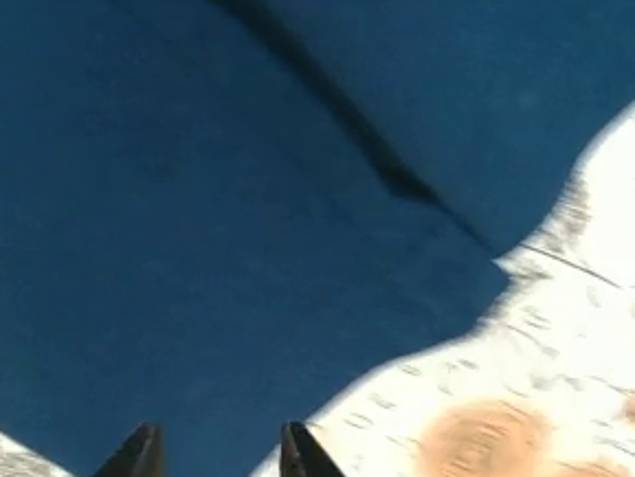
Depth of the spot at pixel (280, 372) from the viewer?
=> 9.2 inches
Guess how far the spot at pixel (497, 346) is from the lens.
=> 9.6 inches
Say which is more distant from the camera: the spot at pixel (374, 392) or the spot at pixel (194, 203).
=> the spot at pixel (374, 392)
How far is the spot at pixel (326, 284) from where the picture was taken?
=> 8.9 inches
